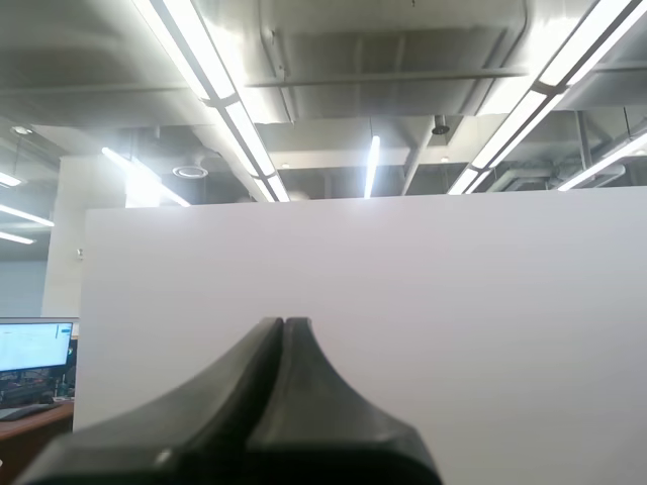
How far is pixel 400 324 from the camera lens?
638mm

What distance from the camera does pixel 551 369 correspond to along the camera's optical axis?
0.611 m

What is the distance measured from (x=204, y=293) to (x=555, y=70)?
198.3 cm

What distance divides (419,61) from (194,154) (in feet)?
7.350

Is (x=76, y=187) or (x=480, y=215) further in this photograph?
(x=76, y=187)

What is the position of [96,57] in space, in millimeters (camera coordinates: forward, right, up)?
(2179, -1311, 1035)

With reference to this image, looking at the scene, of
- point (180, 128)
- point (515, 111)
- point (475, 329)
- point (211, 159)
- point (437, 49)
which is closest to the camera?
point (475, 329)

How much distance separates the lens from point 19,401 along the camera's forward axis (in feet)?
4.602

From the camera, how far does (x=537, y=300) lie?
632 mm

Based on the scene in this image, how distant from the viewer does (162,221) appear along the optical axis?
0.707m

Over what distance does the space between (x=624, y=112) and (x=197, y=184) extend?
12.753ft

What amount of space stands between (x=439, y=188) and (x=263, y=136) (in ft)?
7.065

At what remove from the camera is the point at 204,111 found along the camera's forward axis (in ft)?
8.680

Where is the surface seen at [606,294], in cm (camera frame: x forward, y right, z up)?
(62.6, 44.3, -8.6)

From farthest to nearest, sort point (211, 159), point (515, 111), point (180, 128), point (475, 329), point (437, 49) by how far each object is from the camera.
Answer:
point (211, 159) → point (180, 128) → point (515, 111) → point (437, 49) → point (475, 329)

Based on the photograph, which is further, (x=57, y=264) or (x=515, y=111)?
(x=57, y=264)

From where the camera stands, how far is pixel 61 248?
328.5 cm

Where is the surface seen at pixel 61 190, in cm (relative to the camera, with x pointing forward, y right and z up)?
(337.8, -233.8, 44.4)

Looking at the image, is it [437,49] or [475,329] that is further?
[437,49]

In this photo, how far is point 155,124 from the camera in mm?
2803

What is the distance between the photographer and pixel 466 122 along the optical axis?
3434 mm

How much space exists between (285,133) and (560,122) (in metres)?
2.478

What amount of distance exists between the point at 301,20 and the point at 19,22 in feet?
4.708
